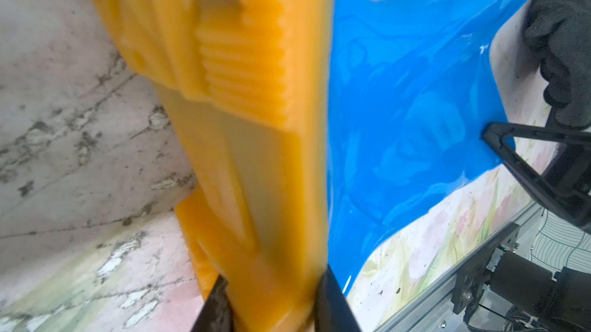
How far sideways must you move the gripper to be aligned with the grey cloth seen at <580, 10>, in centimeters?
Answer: Right 26.8 cm
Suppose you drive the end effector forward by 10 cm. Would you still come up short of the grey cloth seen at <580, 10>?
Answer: Yep
